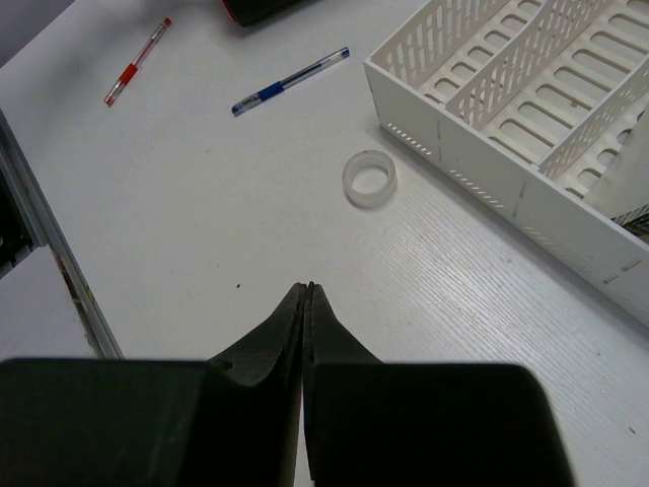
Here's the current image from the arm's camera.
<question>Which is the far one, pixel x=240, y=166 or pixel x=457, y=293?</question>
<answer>pixel x=240, y=166</answer>
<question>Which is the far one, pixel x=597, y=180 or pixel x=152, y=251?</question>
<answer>pixel x=152, y=251</answer>
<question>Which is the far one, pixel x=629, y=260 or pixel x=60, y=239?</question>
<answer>pixel x=60, y=239</answer>
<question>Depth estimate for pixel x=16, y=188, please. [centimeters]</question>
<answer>54.6 cm</answer>
